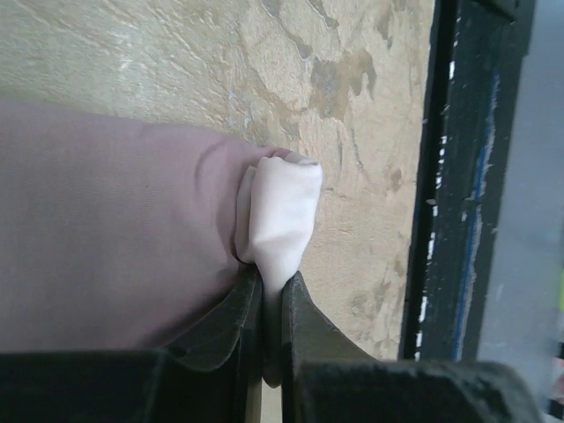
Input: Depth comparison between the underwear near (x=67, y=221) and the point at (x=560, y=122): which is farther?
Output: point at (x=560, y=122)
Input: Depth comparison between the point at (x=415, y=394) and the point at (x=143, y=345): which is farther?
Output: point at (x=143, y=345)
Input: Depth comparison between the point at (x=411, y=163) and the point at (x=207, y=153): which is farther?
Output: point at (x=411, y=163)
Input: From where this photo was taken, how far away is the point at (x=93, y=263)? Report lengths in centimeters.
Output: 11.3
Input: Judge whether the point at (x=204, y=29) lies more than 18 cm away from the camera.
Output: no
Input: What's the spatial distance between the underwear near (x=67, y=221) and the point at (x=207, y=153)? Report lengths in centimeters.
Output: 4.8
